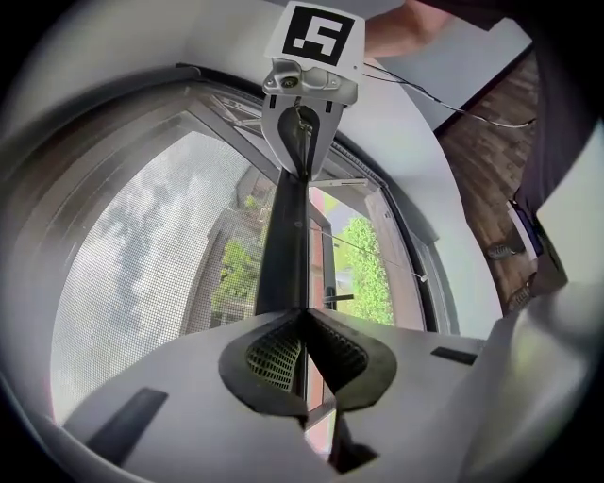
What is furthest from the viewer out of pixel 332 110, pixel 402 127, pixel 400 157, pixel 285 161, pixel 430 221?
pixel 430 221

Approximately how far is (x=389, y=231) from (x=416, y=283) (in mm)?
208

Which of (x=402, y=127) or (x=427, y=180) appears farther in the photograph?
(x=427, y=180)

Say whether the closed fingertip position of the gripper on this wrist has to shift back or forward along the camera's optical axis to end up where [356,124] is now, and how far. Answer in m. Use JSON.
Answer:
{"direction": "forward", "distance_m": 0.271}

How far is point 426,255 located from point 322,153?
125.9cm

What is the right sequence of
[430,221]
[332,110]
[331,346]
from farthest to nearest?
1. [430,221]
2. [332,110]
3. [331,346]

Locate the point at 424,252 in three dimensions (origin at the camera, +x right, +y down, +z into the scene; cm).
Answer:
(97.9, 9.3, 91.9)

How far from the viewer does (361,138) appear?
423 mm

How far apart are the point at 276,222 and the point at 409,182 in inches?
28.20

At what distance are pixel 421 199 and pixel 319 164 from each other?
78.0 centimetres

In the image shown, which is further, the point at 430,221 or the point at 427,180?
the point at 430,221

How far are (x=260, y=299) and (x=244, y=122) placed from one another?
1.602 ft

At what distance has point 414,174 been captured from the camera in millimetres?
502

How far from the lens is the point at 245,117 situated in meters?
0.33

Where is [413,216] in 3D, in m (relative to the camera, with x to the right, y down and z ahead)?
(0.688, -0.147, 0.727)

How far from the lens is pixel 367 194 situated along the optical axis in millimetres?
593

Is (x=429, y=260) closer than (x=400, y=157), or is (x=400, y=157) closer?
(x=400, y=157)

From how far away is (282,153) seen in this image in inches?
5.94

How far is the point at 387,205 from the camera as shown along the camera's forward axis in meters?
0.49

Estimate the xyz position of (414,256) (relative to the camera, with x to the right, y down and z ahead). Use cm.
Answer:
(34.8, 4.7, 36.5)

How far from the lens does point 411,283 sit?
34.2cm

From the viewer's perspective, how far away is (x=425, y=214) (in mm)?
693

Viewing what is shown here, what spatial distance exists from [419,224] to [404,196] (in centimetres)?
31.4

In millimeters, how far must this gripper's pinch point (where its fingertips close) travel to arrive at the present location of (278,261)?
45

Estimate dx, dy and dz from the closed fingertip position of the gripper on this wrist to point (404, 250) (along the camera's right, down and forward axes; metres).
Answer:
(0.316, -0.023, 0.277)

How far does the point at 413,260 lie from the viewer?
0.36m

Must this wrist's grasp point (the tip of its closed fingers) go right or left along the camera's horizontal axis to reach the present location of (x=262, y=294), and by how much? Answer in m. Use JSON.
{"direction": "left", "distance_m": 0.038}
